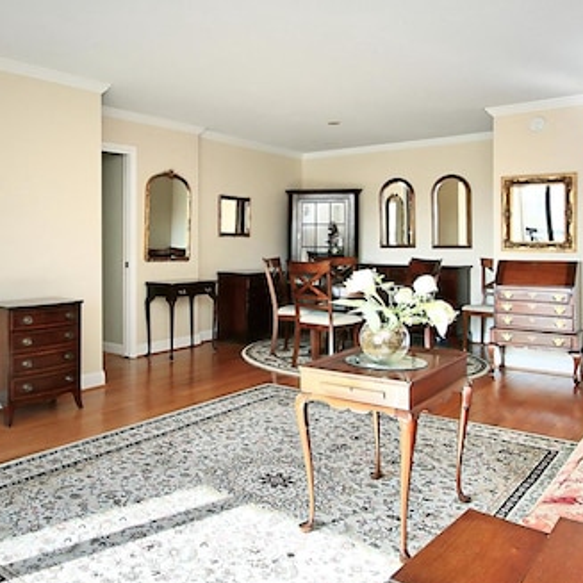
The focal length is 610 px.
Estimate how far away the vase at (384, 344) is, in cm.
251.0
